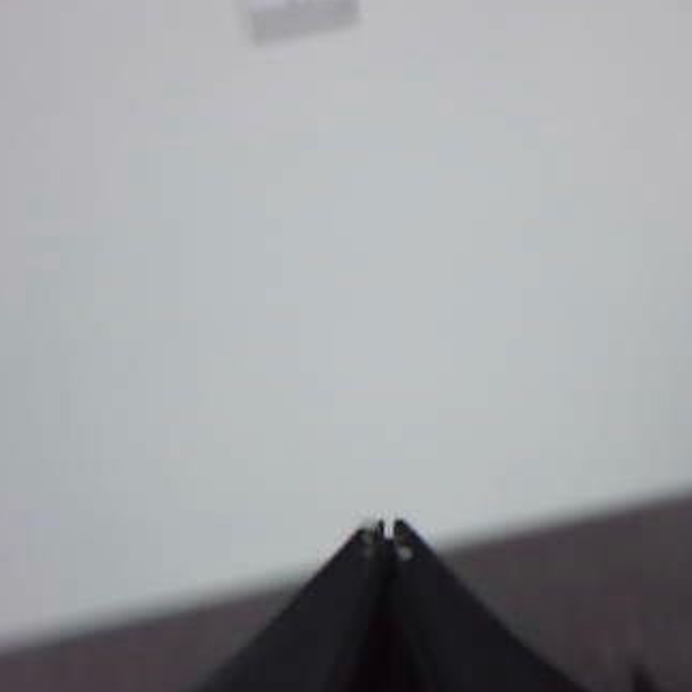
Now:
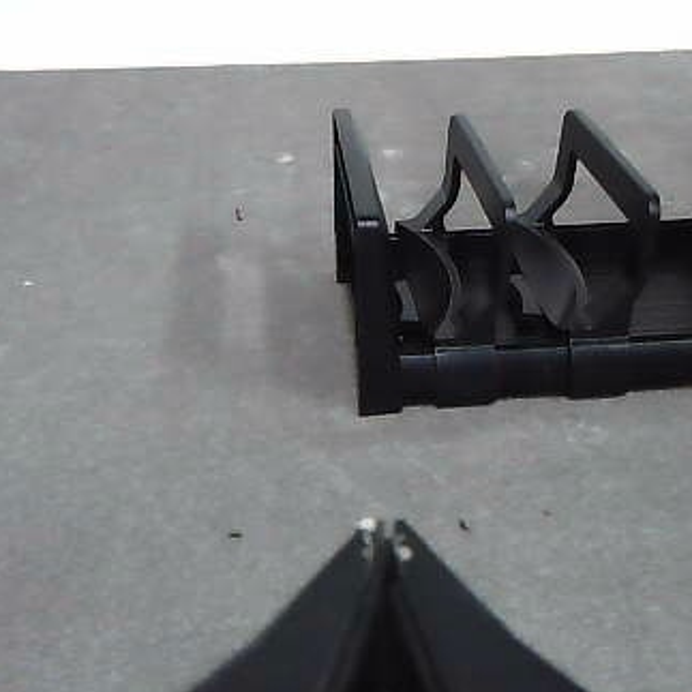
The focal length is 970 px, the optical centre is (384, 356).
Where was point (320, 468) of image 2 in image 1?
out of view
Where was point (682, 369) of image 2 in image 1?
out of view
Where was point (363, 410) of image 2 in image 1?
out of view
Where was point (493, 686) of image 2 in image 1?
on the gripper
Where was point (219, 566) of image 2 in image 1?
out of view
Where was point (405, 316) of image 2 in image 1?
out of view
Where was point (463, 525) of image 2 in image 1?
out of view
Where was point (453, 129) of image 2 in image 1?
out of view
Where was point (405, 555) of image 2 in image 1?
on the gripper
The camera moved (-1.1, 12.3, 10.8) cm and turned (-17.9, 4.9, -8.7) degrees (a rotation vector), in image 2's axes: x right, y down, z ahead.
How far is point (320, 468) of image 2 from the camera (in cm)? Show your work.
Match in image 1: out of view, so can't triangulate
Depth ≈ 33.4 cm
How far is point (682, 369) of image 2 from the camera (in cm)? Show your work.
Match in image 1: out of view, so can't triangulate
Depth ≈ 37.5 cm
